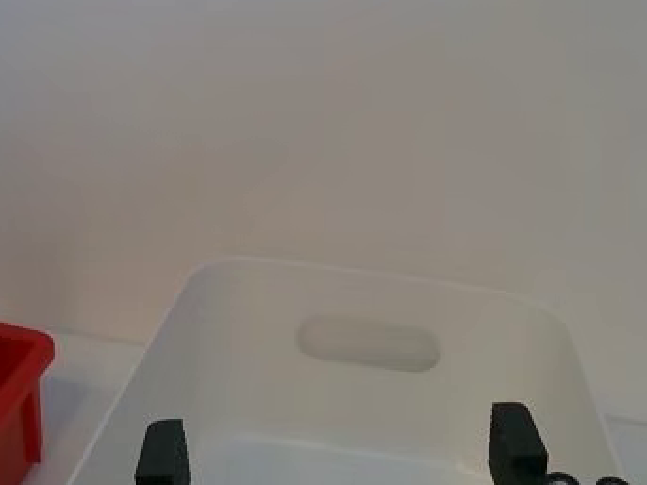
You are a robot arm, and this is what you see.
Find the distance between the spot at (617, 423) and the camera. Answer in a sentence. The camera sees the spot at (617, 423) at a depth of 18.8 in.
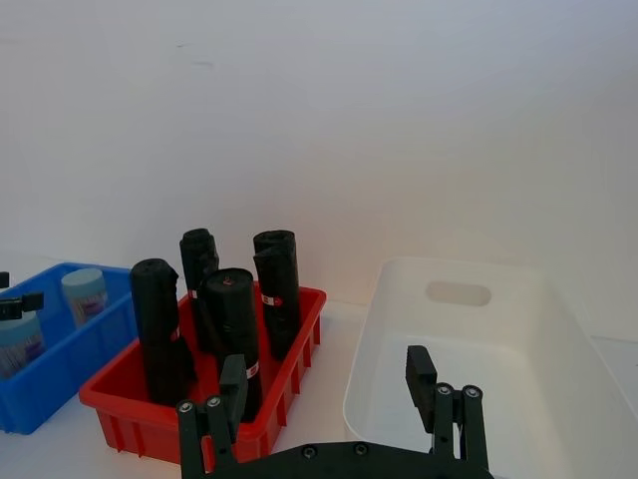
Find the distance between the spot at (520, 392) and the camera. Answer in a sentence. The camera sees the spot at (520, 392) at a depth of 16.8 in.
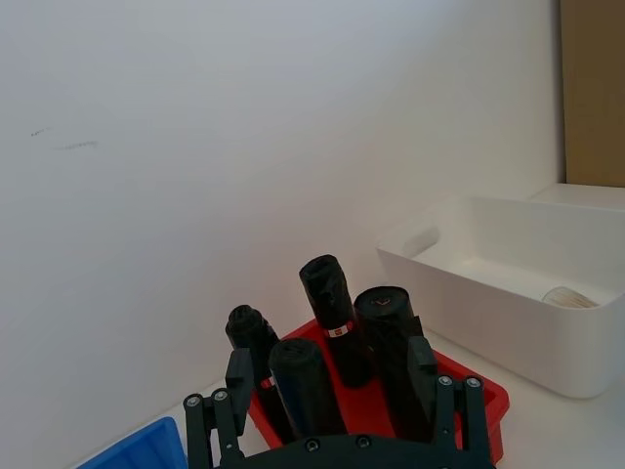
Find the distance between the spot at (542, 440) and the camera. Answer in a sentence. The camera sees the spot at (542, 440) at a depth of 13.2 in.
